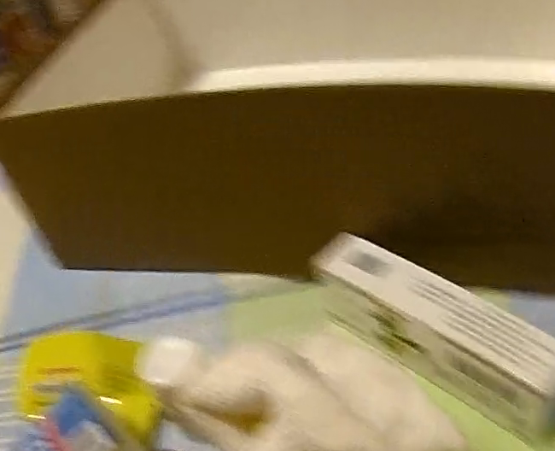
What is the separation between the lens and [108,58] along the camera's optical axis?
1.497ft

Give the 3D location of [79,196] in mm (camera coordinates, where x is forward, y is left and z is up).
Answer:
(344, 108, 19)

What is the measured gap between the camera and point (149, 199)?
1.096 ft

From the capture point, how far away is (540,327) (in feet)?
0.971

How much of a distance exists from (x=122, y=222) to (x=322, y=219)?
0.114m

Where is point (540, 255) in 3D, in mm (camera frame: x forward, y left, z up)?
(293, -127, -9)

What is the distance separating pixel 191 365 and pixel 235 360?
0.025 meters

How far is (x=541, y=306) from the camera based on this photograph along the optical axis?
0.305m

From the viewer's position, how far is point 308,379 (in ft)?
0.745

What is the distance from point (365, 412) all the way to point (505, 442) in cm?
7.1

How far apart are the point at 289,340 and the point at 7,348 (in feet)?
0.565

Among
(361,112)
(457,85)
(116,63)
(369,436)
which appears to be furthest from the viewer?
(116,63)

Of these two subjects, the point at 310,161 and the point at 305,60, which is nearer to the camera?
the point at 310,161

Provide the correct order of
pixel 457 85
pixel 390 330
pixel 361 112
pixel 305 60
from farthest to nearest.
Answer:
pixel 305 60
pixel 390 330
pixel 361 112
pixel 457 85

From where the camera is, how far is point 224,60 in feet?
1.791

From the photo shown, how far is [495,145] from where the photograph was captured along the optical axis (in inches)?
10.23

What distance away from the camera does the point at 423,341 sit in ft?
0.897

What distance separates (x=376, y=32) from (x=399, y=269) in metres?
0.269

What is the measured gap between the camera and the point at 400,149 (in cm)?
27.5

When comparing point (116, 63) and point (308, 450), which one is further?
point (116, 63)

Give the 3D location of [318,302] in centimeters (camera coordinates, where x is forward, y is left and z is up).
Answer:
(33.7, -2.1, -4.0)

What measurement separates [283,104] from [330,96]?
2.1cm
